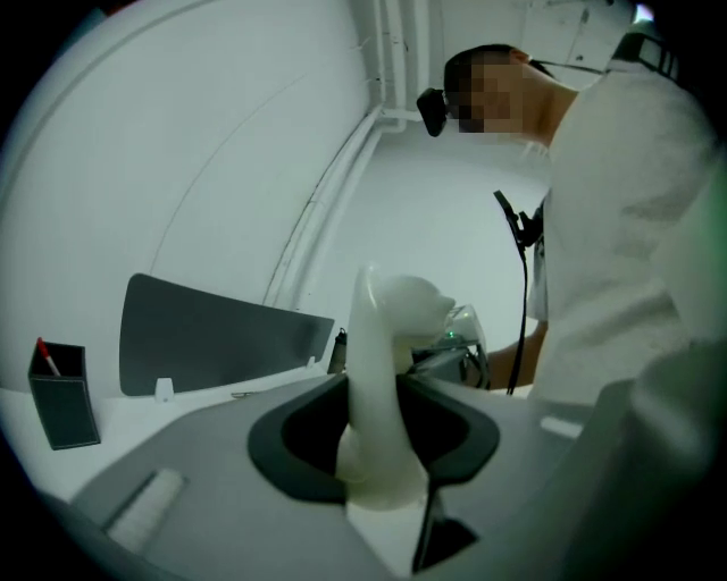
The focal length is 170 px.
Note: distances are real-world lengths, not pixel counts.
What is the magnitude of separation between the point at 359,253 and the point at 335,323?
441 millimetres

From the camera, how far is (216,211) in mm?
425

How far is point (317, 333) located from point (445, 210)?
42.74 inches

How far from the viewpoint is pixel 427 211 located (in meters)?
1.039

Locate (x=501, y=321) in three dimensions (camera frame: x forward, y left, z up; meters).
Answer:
(0.850, -0.803, -0.182)

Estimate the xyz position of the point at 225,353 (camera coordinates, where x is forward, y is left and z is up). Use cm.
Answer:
(34.1, 34.5, -15.5)

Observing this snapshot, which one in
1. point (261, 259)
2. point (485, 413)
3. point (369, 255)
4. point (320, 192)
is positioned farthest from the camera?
point (369, 255)

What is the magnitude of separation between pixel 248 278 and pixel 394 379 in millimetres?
749

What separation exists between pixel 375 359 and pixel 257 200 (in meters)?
0.743

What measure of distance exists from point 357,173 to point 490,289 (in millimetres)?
1173

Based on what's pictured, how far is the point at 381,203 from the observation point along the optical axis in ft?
3.554

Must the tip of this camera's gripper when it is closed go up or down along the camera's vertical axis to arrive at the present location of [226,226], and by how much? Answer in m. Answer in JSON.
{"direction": "up", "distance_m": 0.278}

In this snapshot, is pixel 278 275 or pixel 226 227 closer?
pixel 226 227

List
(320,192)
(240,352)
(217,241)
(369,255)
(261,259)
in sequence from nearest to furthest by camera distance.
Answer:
1. (240,352)
2. (217,241)
3. (261,259)
4. (320,192)
5. (369,255)

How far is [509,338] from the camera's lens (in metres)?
0.822

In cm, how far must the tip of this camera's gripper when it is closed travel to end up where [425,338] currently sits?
4.0

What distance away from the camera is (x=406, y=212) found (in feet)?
3.447

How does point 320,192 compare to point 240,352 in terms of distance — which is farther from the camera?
point 320,192

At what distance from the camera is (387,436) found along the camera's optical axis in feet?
0.280

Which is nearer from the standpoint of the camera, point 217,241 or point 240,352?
point 240,352

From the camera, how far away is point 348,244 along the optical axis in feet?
3.419

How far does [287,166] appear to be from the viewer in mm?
625

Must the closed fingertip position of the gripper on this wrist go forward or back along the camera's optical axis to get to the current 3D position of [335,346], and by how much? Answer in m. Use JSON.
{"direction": "forward", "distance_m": 0.642}

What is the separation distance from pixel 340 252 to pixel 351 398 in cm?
99.9

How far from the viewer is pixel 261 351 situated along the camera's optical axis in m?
0.458

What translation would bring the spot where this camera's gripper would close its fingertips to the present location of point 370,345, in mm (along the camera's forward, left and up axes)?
(-10, 5, 20)

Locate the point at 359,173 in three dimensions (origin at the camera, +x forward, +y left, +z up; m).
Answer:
(1.088, 0.042, 0.848)
